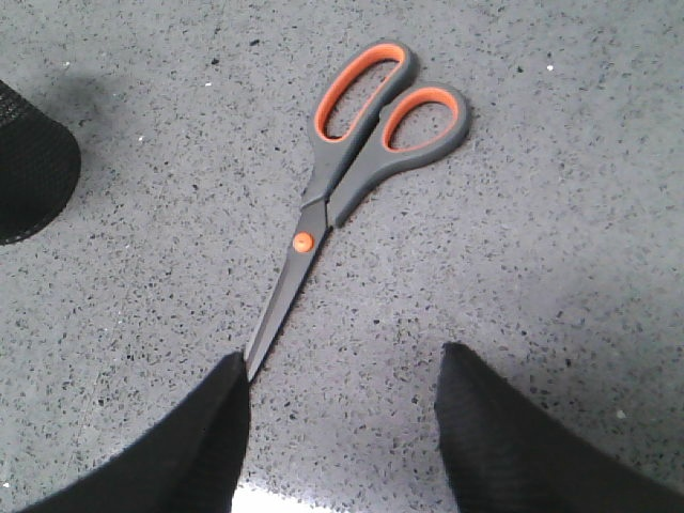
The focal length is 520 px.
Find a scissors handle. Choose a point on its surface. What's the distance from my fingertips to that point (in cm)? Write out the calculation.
Where the fingertips would meet: pixel (349, 387), depth ≈ 11.7 cm
Scissors handle: pixel (378, 160), depth ≈ 26.5 cm
Forward = object depth - fingertip depth = 26.5 - 11.7 = 14.8 cm
Right of the fingertips ≈ 1.6 cm
Down from the fingertips ≈ -7.5 cm
Total distance = √(forward² + right² + down²) = √(14.8² + 1.6² + (-7.5)²) = 16.7 cm
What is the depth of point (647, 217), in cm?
24.2
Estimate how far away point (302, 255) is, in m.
0.260
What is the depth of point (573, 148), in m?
0.260
